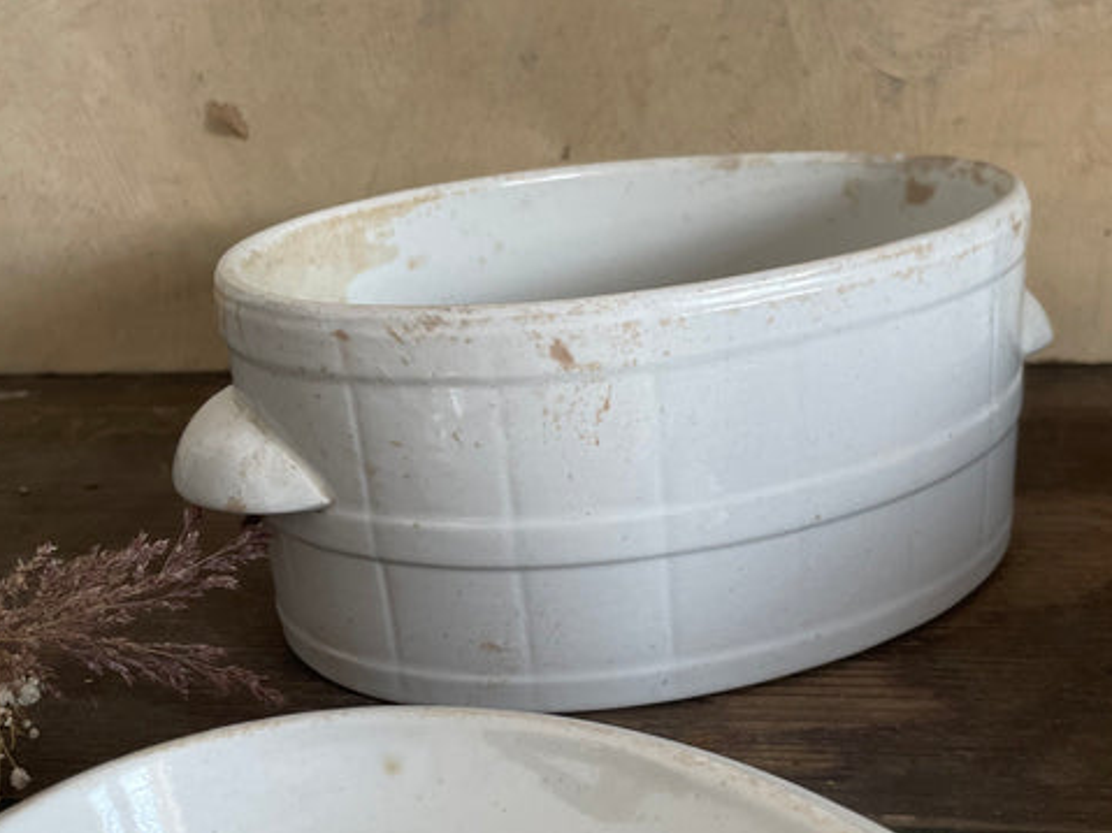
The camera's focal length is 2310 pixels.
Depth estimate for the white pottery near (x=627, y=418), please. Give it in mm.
About 523 millimeters
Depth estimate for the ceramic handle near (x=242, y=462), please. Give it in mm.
About 543 millimeters
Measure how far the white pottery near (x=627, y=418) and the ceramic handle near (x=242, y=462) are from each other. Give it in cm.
About 9.3 centimeters
